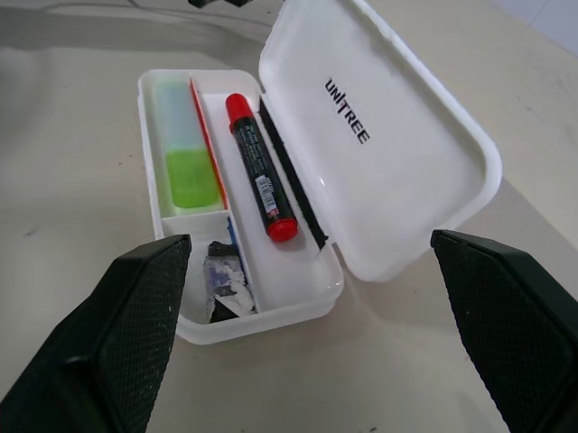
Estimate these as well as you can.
Q: Depth to the pencil case at pixel 287,282, please.
A: 0.184 metres
Q: I want to know how far the red marker at pixel 260,180 is from the pencil case at pixel 287,282.
A: 0.060 metres
Q: Give me the depth of the red marker at pixel 260,180.
A: 0.204 metres
Q: Is the spot at 305,199 more in the foreground than the spot at 520,316?
A: no
Q: What is the distance between the camera and the spot at 331,179?
A: 0.205 metres
Q: Could you estimate how far the spot at 144,213 is from the camera?
A: 0.202 metres
Q: Give the 3D distance separating the spot at 200,212 and the spot at 520,316.
A: 0.163 metres
Q: Please report how much more distance separates the camera from the spot at 374,311 than from the spot at 425,139.
A: 0.034 metres
